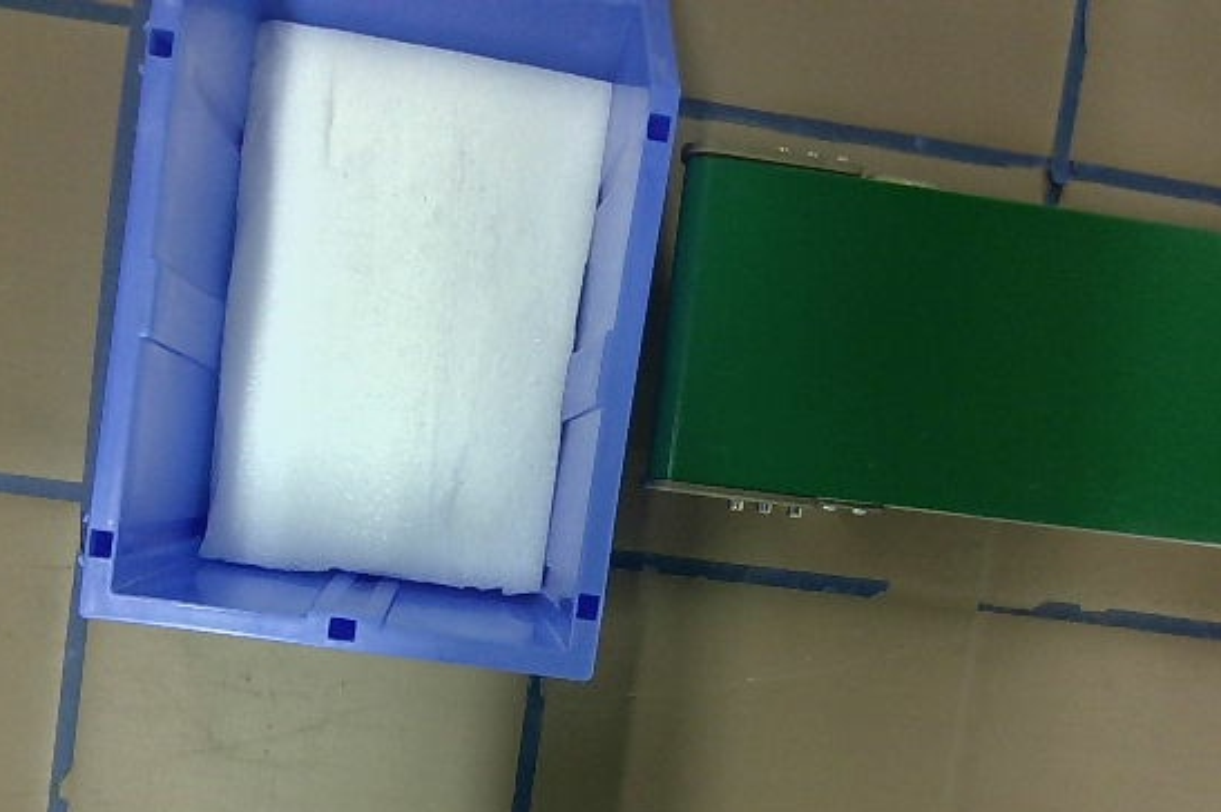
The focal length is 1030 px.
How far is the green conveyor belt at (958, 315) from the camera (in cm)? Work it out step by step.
Physical size: about 14.6 cm
Edges: (937, 510), (971, 197)
Size in the image = sqrt((971 - 937)^2 + (510 - 197)^2) = 315 px
Depth = focal length * physical size / size in the image = 1030 * 14.6 / 315 = 47.7 cm
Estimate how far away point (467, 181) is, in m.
0.502
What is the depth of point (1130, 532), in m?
0.500
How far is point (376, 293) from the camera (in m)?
0.502
